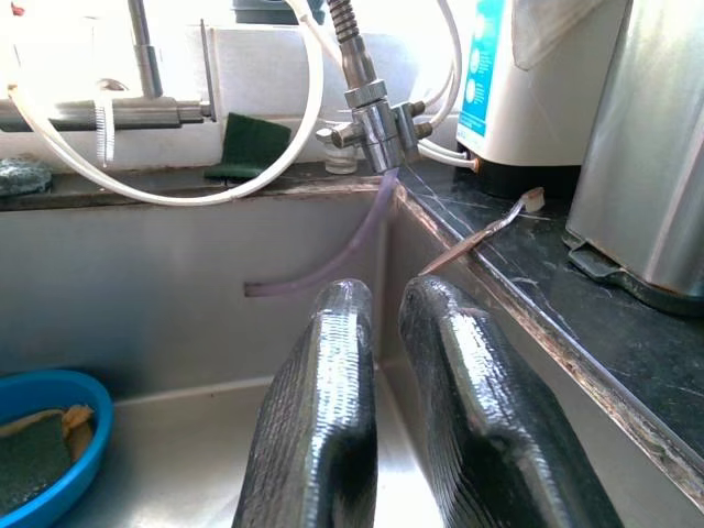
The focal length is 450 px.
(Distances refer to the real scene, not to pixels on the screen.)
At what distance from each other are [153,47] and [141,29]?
1.4 cm

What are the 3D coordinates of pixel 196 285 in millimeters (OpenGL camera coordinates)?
(-150, -24, -412)

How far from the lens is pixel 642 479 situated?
0.523ft

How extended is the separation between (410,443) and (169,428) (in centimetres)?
23.4

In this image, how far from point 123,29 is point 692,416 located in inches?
16.73

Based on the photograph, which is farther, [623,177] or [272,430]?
[623,177]

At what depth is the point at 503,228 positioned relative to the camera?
0.302 meters

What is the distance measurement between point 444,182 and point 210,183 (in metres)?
0.208

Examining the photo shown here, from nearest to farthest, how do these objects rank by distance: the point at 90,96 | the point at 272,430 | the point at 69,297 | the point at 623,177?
the point at 272,430 < the point at 623,177 < the point at 90,96 < the point at 69,297

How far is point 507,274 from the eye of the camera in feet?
0.817

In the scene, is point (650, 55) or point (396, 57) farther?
point (396, 57)

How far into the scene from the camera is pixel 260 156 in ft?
1.333

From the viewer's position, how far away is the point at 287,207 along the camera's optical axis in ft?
1.301

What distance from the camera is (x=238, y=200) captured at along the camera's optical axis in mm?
382

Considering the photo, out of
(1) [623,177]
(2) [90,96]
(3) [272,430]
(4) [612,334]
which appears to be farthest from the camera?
(2) [90,96]

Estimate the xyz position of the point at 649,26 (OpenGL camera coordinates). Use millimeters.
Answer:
(146, 116, -215)

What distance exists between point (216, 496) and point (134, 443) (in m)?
0.102

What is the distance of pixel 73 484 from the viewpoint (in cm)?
33.1

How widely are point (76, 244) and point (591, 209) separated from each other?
1.297ft

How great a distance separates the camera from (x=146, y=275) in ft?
1.301

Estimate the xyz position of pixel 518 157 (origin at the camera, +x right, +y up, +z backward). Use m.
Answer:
(0.128, 0.080, -0.338)

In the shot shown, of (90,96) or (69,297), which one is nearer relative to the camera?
(90,96)

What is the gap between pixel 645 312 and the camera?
217mm
